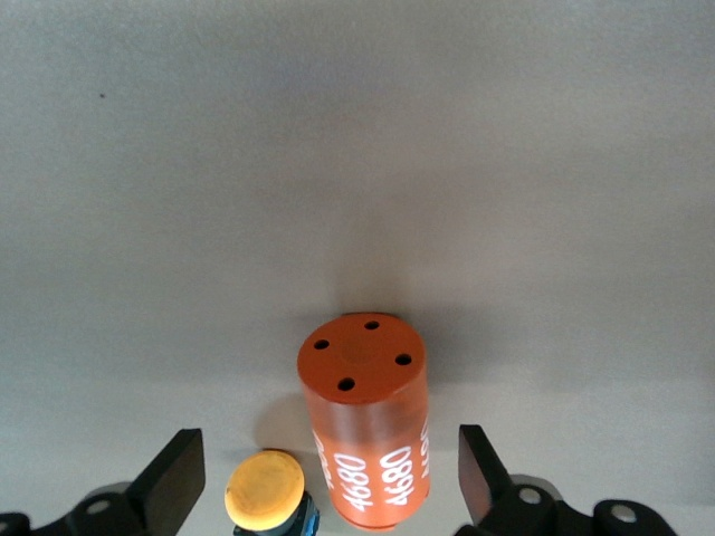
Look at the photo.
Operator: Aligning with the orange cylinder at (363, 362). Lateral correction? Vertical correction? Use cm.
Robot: 1.1 centimetres right; 3.3 centimetres up
